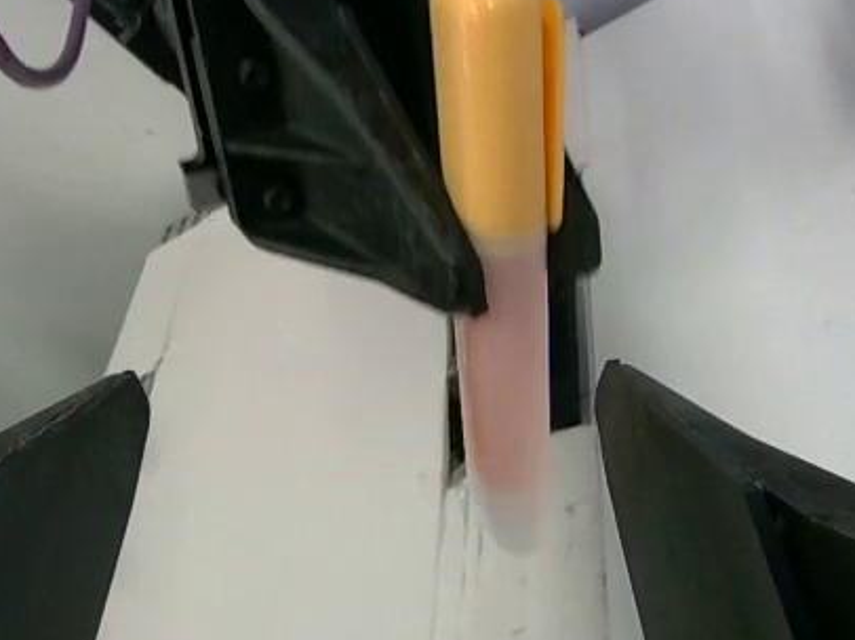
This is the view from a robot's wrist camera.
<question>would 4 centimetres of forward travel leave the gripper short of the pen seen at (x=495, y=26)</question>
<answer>No.</answer>
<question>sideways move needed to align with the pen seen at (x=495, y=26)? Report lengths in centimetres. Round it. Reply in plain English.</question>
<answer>Probably 2 centimetres to the right.</answer>
